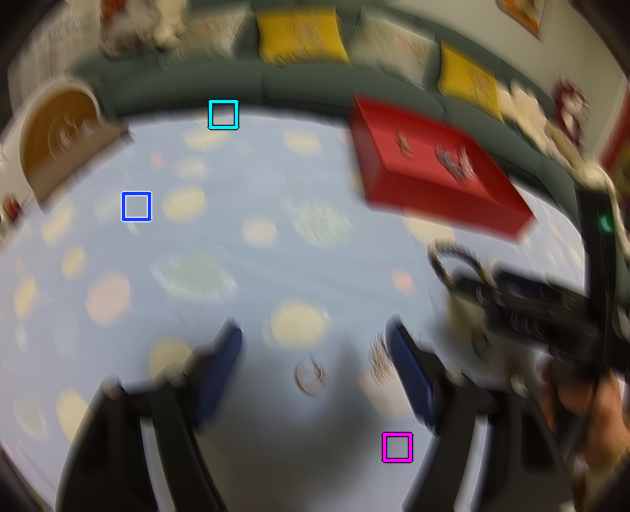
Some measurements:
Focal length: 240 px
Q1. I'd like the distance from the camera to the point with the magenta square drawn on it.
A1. It's about 11.6 cm away.

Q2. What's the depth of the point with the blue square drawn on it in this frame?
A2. Somewhere near 19.6 cm.

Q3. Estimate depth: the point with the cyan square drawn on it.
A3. It's roughly 32.9 cm from the lens.

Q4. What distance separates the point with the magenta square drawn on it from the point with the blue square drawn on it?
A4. Roughly 30.6 cm in a straight line.

